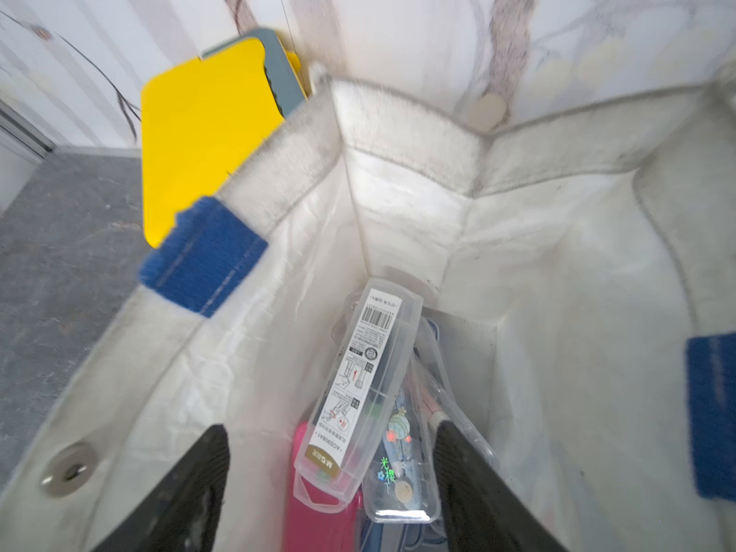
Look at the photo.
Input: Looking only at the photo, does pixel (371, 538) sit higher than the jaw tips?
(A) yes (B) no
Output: B
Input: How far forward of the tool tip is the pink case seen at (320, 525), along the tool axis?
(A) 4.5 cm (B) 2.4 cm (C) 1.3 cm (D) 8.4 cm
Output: A
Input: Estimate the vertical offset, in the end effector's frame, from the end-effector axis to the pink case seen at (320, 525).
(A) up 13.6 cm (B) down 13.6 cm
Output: B
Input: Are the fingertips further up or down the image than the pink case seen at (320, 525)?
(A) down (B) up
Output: B
